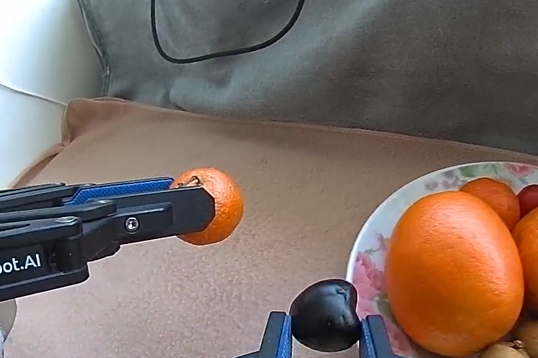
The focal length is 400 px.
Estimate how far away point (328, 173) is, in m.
0.298
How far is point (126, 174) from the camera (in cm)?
34.9
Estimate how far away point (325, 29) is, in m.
0.252
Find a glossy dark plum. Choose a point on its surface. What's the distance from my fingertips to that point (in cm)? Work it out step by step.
Where the fingertips would meet: at (323, 334), depth: about 12.9 cm
Glossy dark plum: at (323, 316), depth: about 12.0 cm
Ahead = object depth - fingertip depth = 12.0 - 12.9 = -0.9 cm
Right of the fingertips: about 0.0 cm
Down from the fingertips: about -0.8 cm
Distance = sqrt(ahead^2 + right^2 + down^2) = sqrt((-0.9)^2 + 0.0^2 + (-0.8)^2) = 1.2 cm
